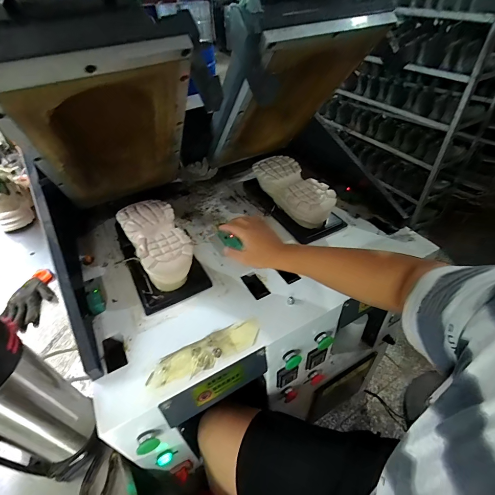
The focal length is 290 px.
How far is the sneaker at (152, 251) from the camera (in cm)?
67.7
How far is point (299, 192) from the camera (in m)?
0.738
